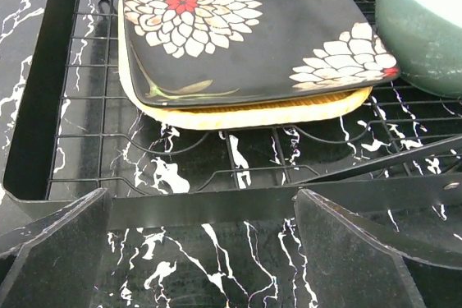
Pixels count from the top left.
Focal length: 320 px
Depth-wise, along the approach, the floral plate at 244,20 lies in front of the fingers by 18.6 cm.
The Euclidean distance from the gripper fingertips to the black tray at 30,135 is 11.5 cm.
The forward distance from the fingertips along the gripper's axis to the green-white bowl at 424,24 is 13.1 cm.
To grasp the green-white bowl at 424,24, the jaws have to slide right.
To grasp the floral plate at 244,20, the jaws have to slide right.
